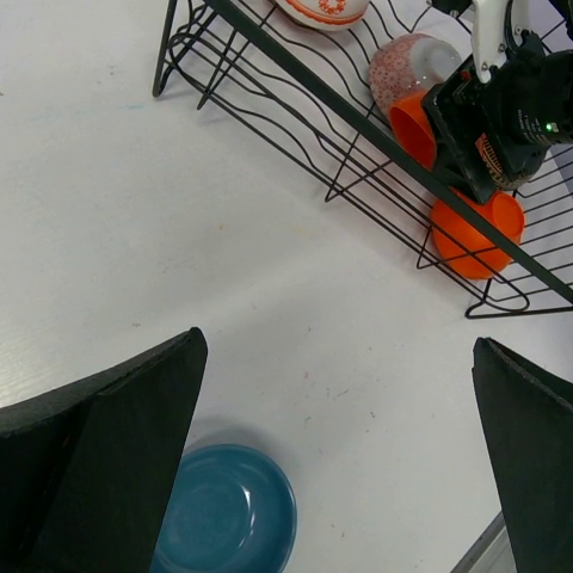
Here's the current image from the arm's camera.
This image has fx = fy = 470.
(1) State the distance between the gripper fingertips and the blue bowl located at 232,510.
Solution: approx 27.8 cm
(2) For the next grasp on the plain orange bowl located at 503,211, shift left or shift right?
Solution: Right, as far as I can tell.
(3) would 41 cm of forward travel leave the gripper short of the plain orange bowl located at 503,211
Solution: No.
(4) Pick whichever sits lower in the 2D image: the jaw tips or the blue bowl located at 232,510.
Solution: The blue bowl located at 232,510 is lower in the 2D image.
